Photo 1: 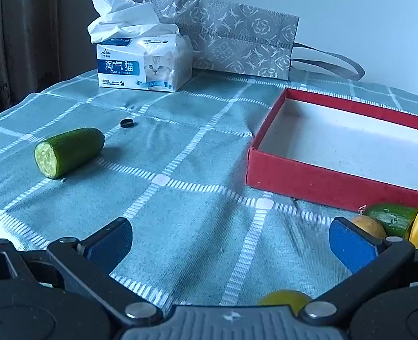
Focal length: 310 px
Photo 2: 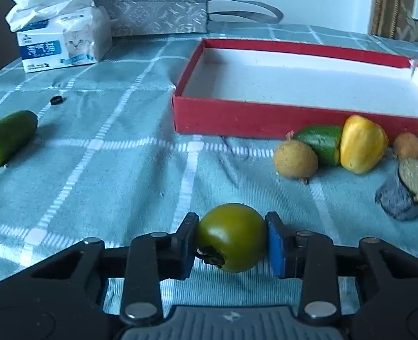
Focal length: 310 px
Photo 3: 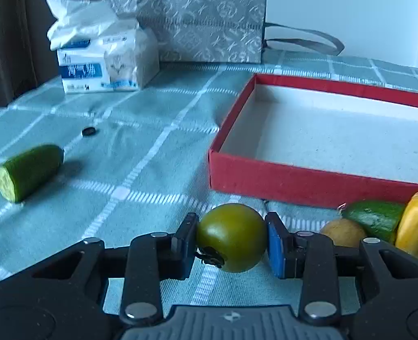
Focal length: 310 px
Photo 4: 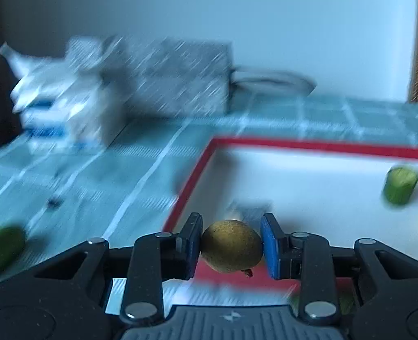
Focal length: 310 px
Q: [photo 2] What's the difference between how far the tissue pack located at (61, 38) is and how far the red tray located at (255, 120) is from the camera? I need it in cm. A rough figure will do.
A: The distance from the camera to the tissue pack located at (61, 38) exceeds that to the red tray located at (255, 120) by 13 cm.
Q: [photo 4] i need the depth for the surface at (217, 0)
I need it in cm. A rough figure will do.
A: The scene depth at the surface at (217, 0) is 66 cm.
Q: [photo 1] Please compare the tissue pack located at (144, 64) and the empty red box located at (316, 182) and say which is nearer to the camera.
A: Weighing the tissue pack located at (144, 64) against the empty red box located at (316, 182) for camera distance, the nearer is the empty red box.
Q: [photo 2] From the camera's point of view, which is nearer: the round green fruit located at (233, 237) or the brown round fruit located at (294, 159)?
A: Of the round green fruit located at (233, 237) and the brown round fruit located at (294, 159), the one in front from the camera's view is the round green fruit.
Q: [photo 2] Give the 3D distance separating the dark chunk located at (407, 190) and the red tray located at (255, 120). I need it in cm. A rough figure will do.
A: The straight-line distance between the dark chunk located at (407, 190) and the red tray located at (255, 120) is 13 cm.
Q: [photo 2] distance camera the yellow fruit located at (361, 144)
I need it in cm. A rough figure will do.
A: The yellow fruit located at (361, 144) is at a depth of 19 cm.
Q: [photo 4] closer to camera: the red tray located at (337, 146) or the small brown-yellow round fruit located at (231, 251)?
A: Of the red tray located at (337, 146) and the small brown-yellow round fruit located at (231, 251), the camera is closer to the small brown-yellow round fruit.
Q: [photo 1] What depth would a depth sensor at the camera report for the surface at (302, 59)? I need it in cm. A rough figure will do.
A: Seen from the camera, the surface at (302, 59) lies at a depth of 57 cm.
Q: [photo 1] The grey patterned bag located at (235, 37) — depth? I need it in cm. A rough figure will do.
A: The z-distance from the camera to the grey patterned bag located at (235, 37) is 49 cm.
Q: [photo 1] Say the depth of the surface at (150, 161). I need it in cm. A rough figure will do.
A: The camera is separated from the surface at (150, 161) by 28 cm.
